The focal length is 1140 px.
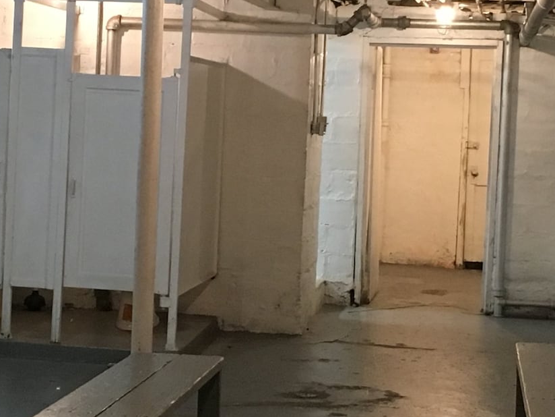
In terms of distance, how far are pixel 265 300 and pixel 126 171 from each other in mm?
1775

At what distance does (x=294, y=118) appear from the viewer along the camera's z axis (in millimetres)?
8078

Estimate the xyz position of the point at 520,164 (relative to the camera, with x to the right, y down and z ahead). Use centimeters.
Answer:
(194, -35, 916)

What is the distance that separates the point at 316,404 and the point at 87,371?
4.65 ft

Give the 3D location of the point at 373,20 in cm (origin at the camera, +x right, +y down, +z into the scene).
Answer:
(71, -139, 842)

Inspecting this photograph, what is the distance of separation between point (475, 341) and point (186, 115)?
106 inches

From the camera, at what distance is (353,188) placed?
9403mm

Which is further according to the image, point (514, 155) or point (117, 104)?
point (514, 155)

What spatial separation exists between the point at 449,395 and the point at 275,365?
1.16 meters

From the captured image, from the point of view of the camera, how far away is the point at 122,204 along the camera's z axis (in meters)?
6.83

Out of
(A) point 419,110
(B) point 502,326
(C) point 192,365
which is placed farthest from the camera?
(A) point 419,110

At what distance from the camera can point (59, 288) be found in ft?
22.4

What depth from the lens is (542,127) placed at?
9105 millimetres

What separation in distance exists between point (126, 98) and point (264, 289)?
198cm

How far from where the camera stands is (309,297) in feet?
27.9

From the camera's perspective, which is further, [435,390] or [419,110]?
[419,110]

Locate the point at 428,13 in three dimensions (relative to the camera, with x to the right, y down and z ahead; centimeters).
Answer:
(118, -152, 895)

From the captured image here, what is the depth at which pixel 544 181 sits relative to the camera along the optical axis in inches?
360

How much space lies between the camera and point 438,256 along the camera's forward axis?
12.1 metres

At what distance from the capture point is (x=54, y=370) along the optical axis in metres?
6.57

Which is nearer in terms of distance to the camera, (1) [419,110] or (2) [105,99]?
(2) [105,99]

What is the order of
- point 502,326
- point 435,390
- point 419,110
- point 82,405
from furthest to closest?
point 419,110, point 502,326, point 435,390, point 82,405

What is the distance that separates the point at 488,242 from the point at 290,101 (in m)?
2.22
